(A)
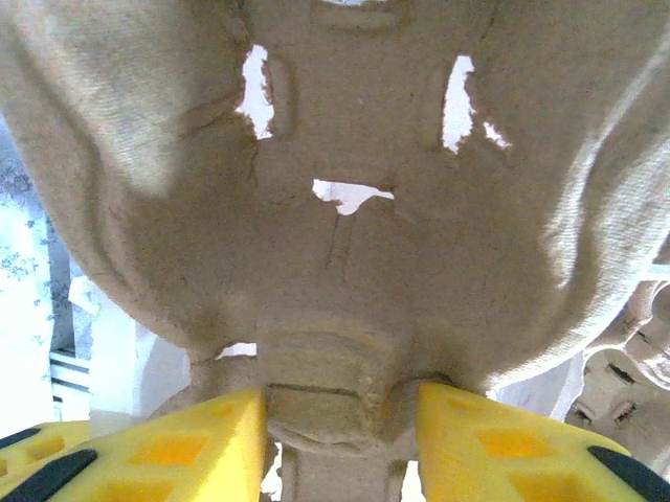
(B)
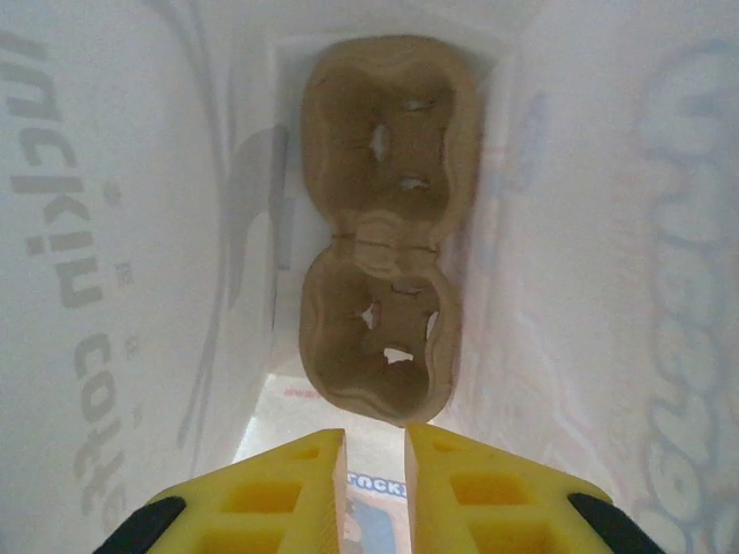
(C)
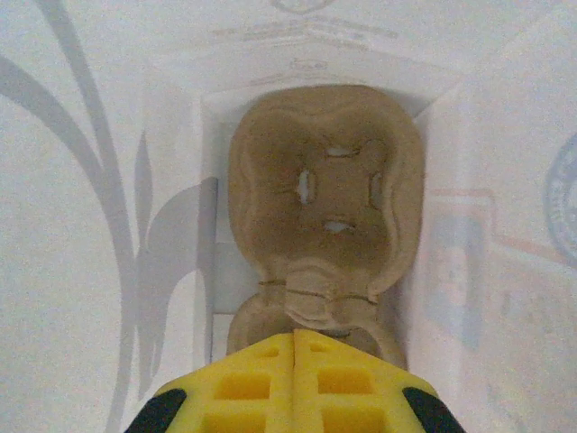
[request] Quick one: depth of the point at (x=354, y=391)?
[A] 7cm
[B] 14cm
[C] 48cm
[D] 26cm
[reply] A
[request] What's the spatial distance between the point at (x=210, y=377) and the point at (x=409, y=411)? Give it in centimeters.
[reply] 4cm
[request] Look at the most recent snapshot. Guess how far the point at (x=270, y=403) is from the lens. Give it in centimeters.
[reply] 6cm
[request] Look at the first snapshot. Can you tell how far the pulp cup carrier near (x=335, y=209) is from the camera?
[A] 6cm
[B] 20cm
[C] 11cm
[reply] C
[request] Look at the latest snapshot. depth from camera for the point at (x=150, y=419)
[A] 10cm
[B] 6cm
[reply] B
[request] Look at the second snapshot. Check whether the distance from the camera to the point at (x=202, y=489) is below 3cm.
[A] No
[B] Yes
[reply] A
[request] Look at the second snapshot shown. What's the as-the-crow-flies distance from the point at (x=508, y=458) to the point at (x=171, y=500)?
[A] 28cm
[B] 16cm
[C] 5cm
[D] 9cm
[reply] C
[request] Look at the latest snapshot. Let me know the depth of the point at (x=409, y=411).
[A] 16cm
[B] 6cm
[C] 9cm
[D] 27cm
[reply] B
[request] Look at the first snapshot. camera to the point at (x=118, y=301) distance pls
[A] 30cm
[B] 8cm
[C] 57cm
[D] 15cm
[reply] B
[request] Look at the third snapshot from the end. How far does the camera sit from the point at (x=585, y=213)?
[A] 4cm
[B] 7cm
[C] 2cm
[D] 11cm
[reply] B
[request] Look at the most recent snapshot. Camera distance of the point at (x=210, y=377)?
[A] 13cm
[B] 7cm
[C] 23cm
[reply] B
